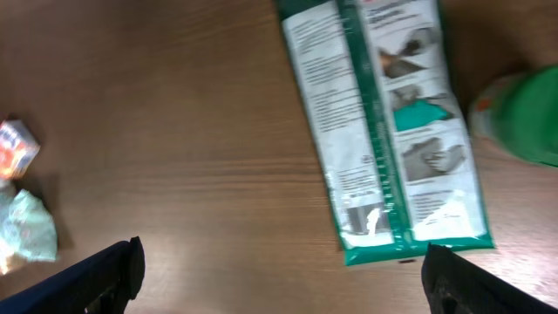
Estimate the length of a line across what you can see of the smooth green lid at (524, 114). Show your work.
Physical size: about 5.5 cm
Endpoints: (524, 77), (524, 159)
Size in the image = 159 - 77 = 82 px
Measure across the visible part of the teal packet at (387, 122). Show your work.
Physical size: about 13.3 cm
Endpoints: (315, 140), (457, 106)
Size in the image = sqrt((457 - 315)^2 + (140 - 106)^2) = 146 px
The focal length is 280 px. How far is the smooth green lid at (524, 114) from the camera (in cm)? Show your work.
Depth = focal length * physical size / size in the image = 280 * 5.5 / 82 = 18.8 cm
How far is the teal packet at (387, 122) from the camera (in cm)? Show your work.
Depth = focal length * physical size / size in the image = 280 * 13.3 / 146 = 25.5 cm
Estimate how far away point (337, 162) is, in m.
0.285
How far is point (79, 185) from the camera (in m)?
0.414
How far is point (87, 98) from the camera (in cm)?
38.4
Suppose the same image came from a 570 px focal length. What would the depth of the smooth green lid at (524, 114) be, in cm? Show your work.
Depth = focal length * physical size / size in the image = 570 * 5.5 / 82 = 38.2 cm
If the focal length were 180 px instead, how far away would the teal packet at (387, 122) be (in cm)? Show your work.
Depth = focal length * physical size / size in the image = 180 * 13.3 / 146 = 16.4 cm
